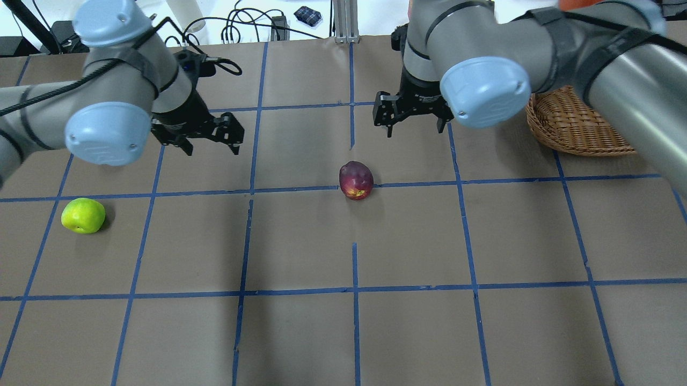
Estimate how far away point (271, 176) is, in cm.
90.7
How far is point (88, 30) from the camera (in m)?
0.409
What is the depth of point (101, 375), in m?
0.743
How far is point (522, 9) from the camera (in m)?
1.194
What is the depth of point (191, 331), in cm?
76.8
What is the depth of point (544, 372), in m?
0.705
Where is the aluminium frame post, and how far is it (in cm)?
(346, 29), 102.6 cm
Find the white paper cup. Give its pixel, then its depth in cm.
(186, 12), 116.8 cm
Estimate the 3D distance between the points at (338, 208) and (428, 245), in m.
0.218
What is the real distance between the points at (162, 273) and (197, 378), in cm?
23.5
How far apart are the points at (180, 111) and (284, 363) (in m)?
0.509
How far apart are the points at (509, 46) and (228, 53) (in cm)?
91.6
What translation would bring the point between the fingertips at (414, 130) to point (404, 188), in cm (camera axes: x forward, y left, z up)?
19.0, -1.4, -10.4
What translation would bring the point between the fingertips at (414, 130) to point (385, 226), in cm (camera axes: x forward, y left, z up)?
15.8, 3.5, -18.9
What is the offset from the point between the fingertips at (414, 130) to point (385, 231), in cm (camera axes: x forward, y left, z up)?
15.1, 3.5, -20.0
